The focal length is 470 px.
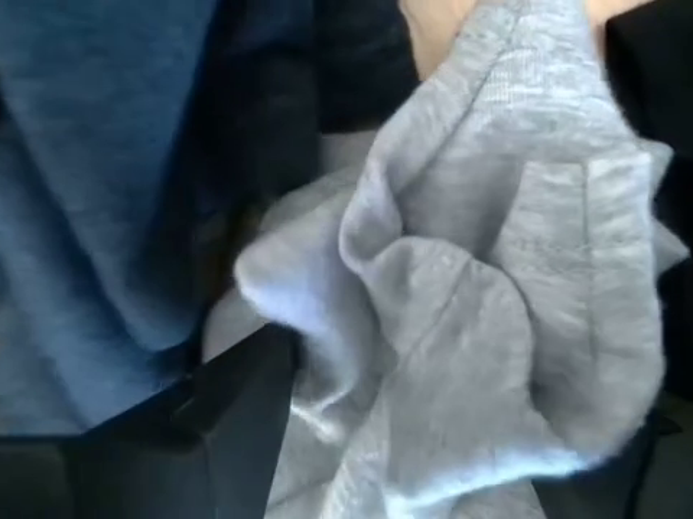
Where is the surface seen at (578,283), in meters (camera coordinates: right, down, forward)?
(0.036, 0.004, 0.072)

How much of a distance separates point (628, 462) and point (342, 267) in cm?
5.5

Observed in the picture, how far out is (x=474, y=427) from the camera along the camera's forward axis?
0.074 metres

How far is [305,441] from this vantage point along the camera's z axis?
0.101 meters

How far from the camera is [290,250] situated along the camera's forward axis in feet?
0.291

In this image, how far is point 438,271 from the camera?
3.21 inches

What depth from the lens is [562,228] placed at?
75 millimetres

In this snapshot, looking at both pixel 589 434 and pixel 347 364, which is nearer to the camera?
pixel 589 434

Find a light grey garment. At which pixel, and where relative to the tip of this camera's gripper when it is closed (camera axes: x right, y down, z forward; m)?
[472,290], offset (0.008, -0.014, -0.030)

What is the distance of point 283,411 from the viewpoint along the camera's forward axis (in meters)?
0.088

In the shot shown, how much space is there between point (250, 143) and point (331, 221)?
0.030 m

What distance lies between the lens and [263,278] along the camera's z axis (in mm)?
88

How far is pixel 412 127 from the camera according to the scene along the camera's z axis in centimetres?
8.6

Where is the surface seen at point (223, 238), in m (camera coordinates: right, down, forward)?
(-0.030, -0.005, 0.113)

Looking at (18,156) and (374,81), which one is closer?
(18,156)

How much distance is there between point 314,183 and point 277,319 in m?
0.034

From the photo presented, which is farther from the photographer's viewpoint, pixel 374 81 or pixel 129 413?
pixel 374 81

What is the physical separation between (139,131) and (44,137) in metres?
0.014
